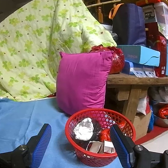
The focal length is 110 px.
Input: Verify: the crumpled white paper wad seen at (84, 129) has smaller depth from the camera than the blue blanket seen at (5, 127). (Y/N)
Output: Y.
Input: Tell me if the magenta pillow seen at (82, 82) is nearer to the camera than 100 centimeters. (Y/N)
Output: Y.
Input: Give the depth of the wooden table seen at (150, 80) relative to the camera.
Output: 63.2 centimeters.
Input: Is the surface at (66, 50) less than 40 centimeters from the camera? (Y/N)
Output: N.
